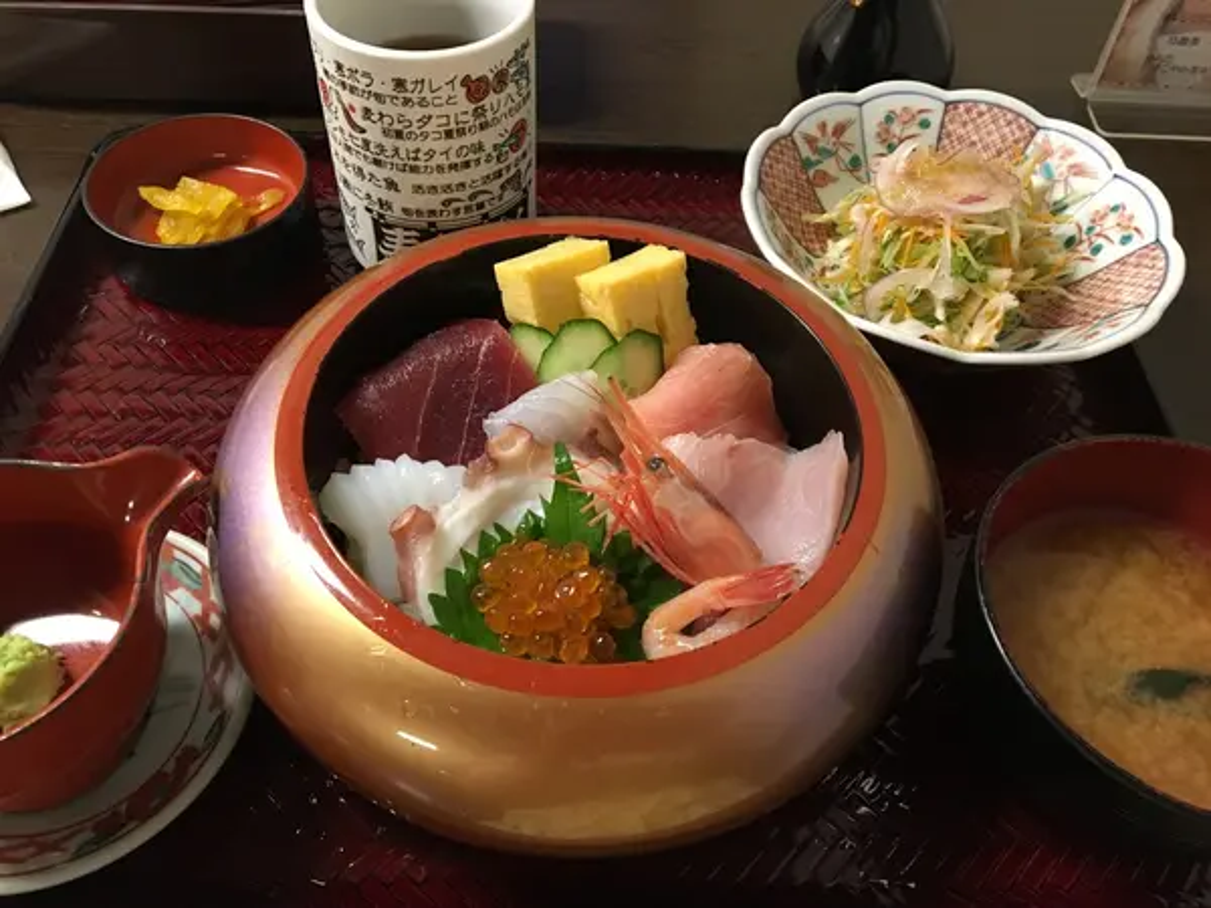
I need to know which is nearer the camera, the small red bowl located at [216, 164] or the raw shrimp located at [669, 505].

The raw shrimp.

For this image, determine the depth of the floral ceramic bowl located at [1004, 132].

Approx. 0.595 meters.

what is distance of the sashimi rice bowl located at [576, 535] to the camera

Approx. 0.441 meters.

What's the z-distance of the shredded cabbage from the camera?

Approx. 0.558 meters.

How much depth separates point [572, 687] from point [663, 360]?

Approx. 0.094 meters.

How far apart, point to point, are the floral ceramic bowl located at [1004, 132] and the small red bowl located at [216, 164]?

Approx. 0.278 meters.

